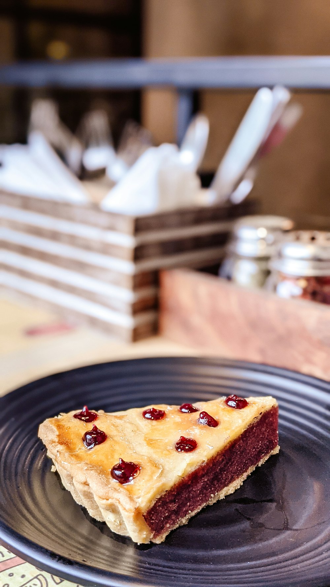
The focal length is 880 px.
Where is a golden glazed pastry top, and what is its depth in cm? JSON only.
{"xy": [146, 445], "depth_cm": 45.7}
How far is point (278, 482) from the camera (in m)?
0.46
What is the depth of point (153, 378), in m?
0.56
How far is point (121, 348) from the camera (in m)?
0.69
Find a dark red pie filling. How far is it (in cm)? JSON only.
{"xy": [214, 474], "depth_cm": 46.2}
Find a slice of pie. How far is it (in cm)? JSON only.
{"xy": [160, 459], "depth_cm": 44.7}
